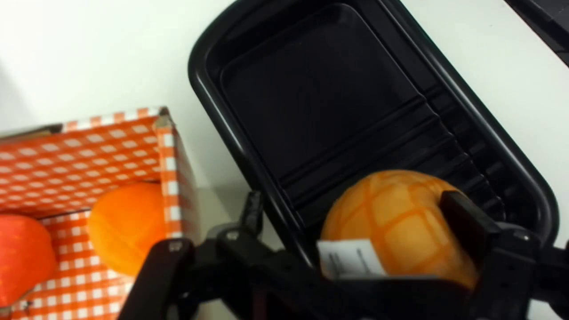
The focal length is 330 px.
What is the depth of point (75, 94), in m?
0.260
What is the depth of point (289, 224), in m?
0.205
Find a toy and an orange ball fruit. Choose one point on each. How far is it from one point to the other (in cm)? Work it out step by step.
Toy: pixel (28, 263), depth ≈ 20.4 cm
Orange ball fruit: pixel (125, 222), depth ≈ 18.2 cm
Difference across the image ≈ 7.7 cm
Depth difference = 20.4 − 18.2 = 2.2 cm
Total distance = √(difference across the image² + depth difference²) = √(7.7² + 2.2²) = 8.0 cm
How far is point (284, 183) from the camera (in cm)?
23.3
